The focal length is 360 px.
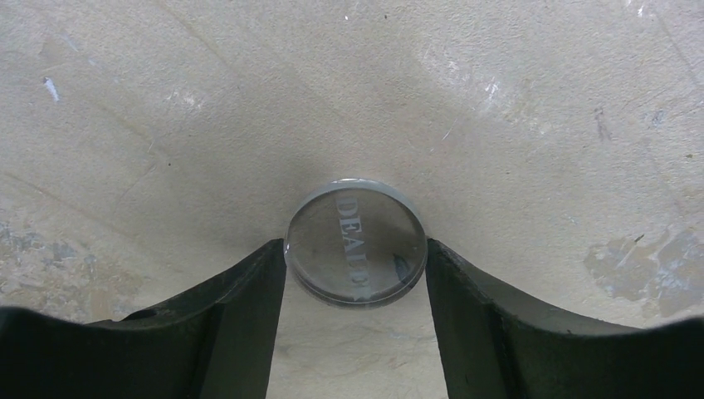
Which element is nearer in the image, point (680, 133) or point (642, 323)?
point (680, 133)

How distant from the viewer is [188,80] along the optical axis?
0.413 feet

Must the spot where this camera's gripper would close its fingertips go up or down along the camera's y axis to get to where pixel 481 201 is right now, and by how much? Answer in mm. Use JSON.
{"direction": "up", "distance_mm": 27}

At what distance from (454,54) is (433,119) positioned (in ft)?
0.073

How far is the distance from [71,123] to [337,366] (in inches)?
6.15

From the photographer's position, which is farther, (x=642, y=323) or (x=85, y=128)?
(x=642, y=323)

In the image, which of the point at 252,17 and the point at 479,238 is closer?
the point at 252,17

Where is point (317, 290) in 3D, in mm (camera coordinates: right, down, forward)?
(-18, 38, 158)

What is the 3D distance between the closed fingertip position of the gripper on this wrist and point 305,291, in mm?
27

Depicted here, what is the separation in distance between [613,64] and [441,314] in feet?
0.333

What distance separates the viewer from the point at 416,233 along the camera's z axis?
0.479 ft

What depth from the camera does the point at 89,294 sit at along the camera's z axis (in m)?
0.168

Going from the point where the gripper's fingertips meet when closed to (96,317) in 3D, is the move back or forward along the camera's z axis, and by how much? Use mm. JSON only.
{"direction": "forward", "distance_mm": 25}

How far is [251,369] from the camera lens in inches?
3.69

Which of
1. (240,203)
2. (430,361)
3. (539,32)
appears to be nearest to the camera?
(539,32)

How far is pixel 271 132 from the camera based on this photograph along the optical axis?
0.436ft

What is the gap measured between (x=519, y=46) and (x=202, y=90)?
4.32 inches

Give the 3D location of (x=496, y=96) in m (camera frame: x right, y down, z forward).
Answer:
(0.048, -0.037, 0.125)

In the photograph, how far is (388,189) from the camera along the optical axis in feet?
0.462

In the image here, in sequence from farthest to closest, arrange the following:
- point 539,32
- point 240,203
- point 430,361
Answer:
point 430,361 → point 240,203 → point 539,32

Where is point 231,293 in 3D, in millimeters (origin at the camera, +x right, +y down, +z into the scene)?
(-32, 22, 89)

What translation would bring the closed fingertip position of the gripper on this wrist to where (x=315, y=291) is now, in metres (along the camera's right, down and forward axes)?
(-0.017, 0.012, 0.010)

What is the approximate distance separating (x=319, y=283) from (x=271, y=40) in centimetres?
9.7

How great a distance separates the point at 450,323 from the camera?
104 mm

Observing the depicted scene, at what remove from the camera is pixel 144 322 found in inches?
2.58

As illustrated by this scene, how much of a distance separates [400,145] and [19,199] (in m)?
0.158

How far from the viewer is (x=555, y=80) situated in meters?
0.122
